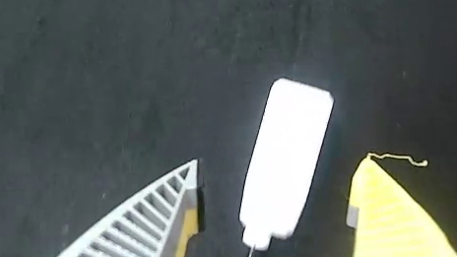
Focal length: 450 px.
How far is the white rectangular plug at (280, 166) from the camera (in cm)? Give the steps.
Actual span ~ 2.1 cm
Edges: (251, 158), (313, 176)
Span in pixels = sqrt((313 - 251)**2 + (176 - 158)**2) = 65 px
Depth = focal length * actual span / span in pixels = 450 * 2.1 / 65 = 14.5 cm
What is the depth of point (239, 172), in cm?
17.9
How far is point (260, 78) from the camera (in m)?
0.182
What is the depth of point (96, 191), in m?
0.187
